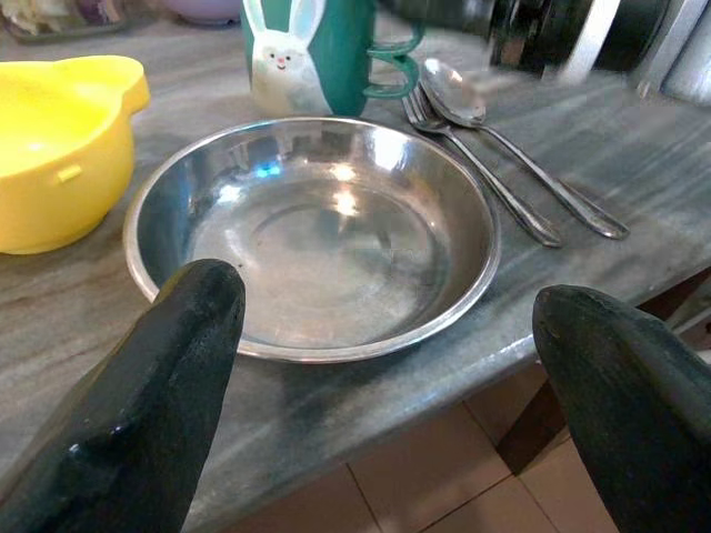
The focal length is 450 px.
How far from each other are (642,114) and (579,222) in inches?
6.17

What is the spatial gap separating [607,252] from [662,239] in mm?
37

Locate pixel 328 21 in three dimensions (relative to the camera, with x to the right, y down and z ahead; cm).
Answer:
(-1.7, -12.4, 22.7)

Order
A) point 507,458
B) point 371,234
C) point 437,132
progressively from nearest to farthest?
point 371,234 < point 437,132 < point 507,458

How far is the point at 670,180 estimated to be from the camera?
0.274 metres

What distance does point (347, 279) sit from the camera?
8.01 inches

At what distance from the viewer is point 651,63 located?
0.184 meters

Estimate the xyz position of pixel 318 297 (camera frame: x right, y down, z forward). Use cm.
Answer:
(-1.8, 1.4, 19.5)

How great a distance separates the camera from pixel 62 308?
184mm

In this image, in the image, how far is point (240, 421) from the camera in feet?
0.513

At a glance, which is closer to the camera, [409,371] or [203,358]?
[203,358]

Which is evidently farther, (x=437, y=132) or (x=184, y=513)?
(x=437, y=132)

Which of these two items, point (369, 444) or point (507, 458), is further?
point (507, 458)

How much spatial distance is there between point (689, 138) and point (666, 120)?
0.94 inches

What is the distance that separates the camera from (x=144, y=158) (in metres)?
0.255

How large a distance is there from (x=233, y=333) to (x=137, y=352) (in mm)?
28

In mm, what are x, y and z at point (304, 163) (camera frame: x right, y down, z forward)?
(-29, -54, 237)

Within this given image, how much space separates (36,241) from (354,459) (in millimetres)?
149

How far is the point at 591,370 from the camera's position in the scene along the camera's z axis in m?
0.079

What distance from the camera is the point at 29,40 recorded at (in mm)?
362

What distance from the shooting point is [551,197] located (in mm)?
252

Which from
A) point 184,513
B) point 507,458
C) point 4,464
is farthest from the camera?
point 507,458
